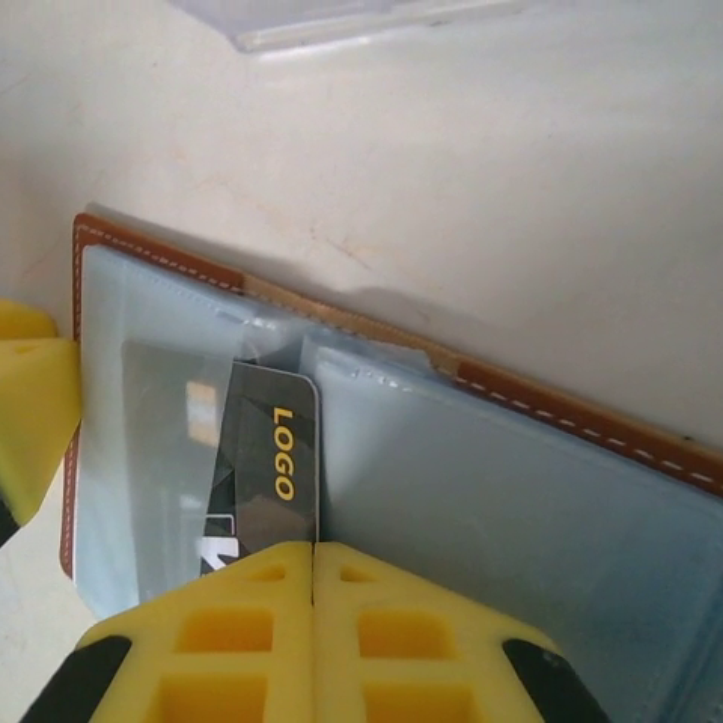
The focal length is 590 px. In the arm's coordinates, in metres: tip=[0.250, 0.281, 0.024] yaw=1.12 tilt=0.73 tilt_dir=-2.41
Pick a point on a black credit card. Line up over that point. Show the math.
Black credit card: pixel (277, 452)
Spot straight below the gripper: (343, 554)
Gap right in the picture ≈ -0.012 m
Gap up in the picture ≈ 0.016 m
Picture right, in the arm's axes = (cos(yaw), sin(yaw)) = (cos(1.12), sin(1.12)) = (0.436, 0.900)
Picture up, in the arm's axes = (-sin(yaw), cos(yaw)) = (-0.900, 0.436)
Move = gap right × picture right + gap up × picture up = -0.012 × (0.436, 0.900) + 0.016 × (-0.900, 0.436) = (-0.020, -0.004) m
Goal = tip + move = (0.250, 0.281) + (-0.020, -0.004) = (0.230, 0.277) m
Distance to move = √((-0.020)² + (-0.004)²) = 0.02040 m
Lined up already (within 0.02 m)? 0.02040 ≥ 0.02, so no
